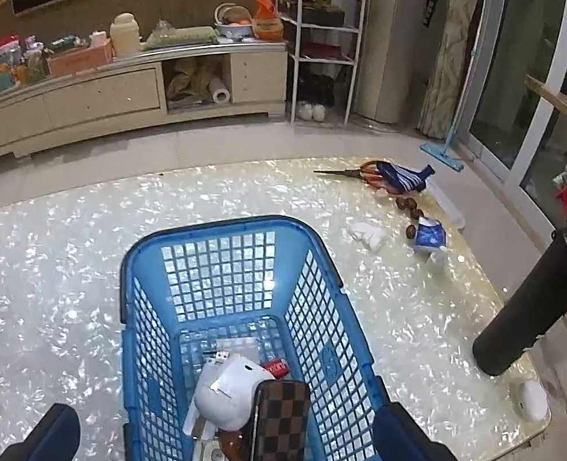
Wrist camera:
Which is at less depth: the spot at pixel 191,162 or the spot at pixel 418,121?
the spot at pixel 191,162

Between the spot at pixel 420,91 and the spot at pixel 380,269, what's the distance?
177 centimetres

depth of the spot at pixel 2,168
145 centimetres

